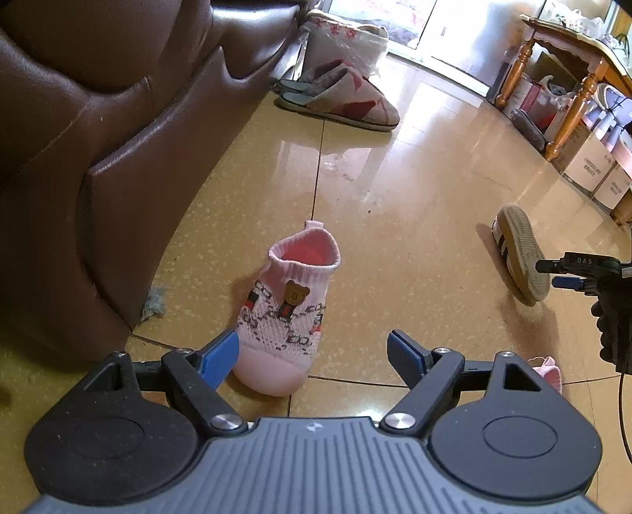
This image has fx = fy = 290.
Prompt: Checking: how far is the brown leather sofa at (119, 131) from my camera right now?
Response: approx. 4.9 in

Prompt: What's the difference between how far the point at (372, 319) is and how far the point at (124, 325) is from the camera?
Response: approx. 3.6 in

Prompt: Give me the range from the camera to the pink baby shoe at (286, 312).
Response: approx. 8.3 in

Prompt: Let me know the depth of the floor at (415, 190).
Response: approx. 17.9 in

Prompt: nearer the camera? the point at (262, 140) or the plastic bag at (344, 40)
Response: the point at (262, 140)

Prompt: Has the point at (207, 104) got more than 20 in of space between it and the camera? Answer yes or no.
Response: no

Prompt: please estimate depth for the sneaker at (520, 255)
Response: approx. 14.4 in

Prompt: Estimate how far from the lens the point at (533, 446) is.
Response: approx. 1.7 in

